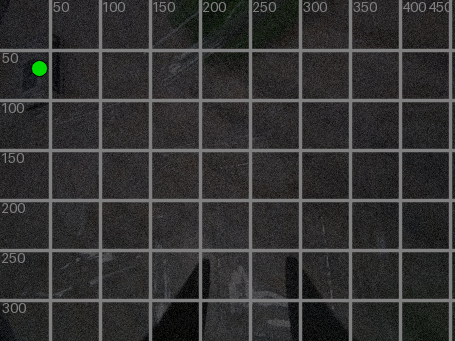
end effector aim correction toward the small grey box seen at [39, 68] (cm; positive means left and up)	28.0, 7.9
